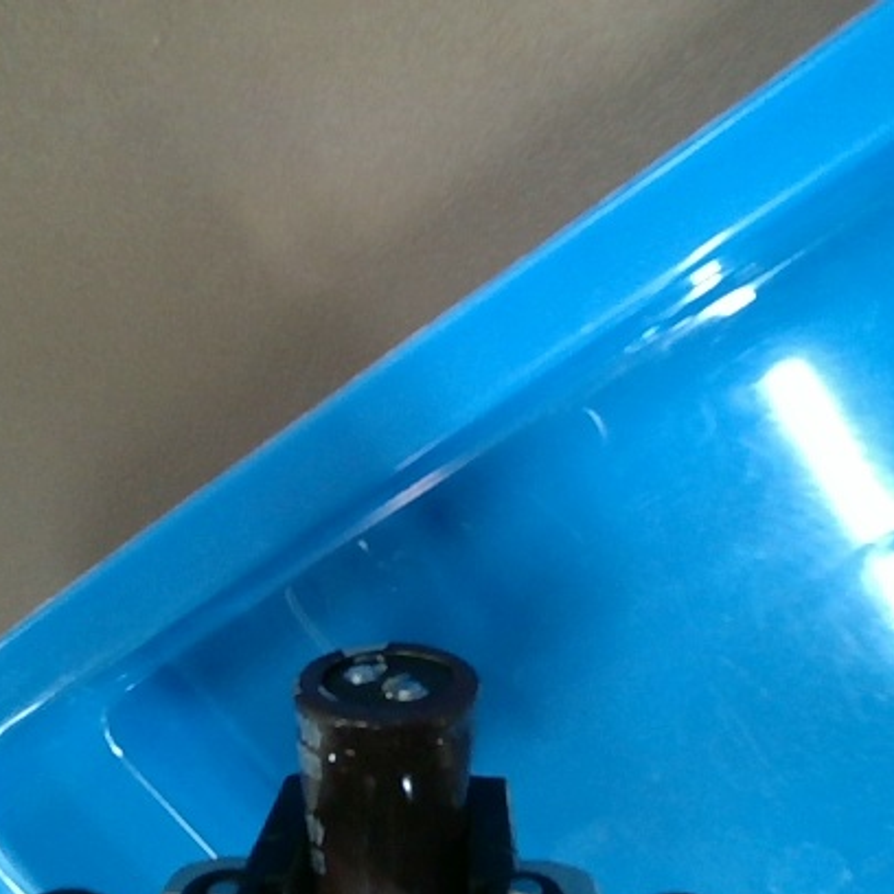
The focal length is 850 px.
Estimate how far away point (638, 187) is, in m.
0.10
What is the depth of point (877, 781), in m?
0.16
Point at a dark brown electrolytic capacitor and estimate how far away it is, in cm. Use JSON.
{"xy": [384, 713], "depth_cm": 12.2}
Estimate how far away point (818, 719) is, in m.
0.16
